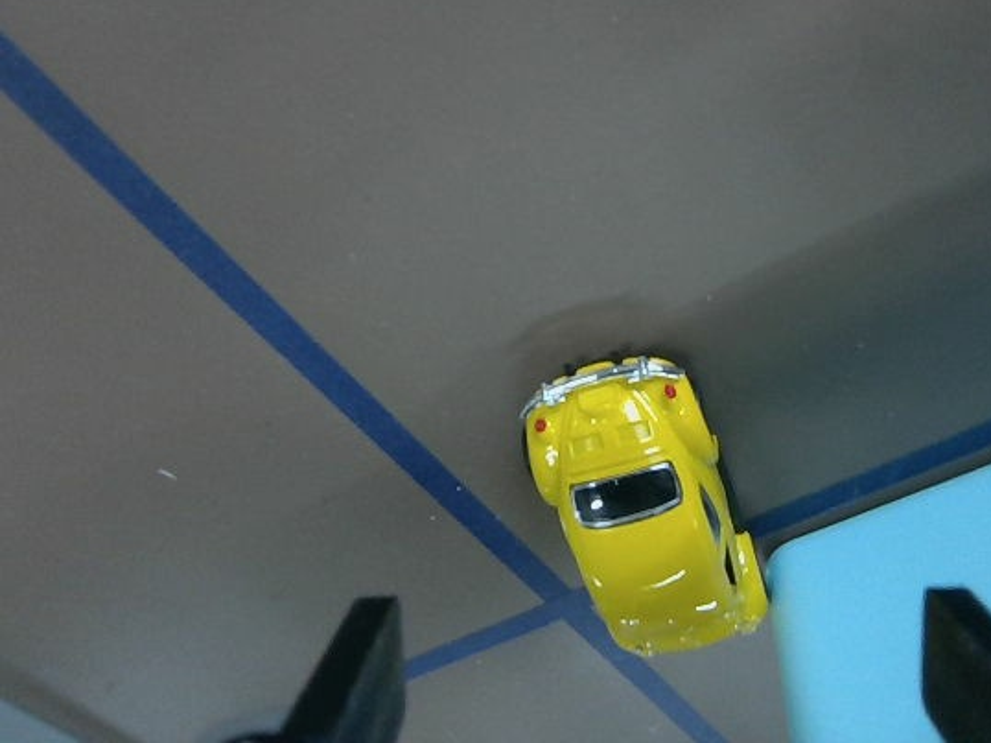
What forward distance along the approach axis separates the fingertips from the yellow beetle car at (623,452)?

Roughly 0.044 metres

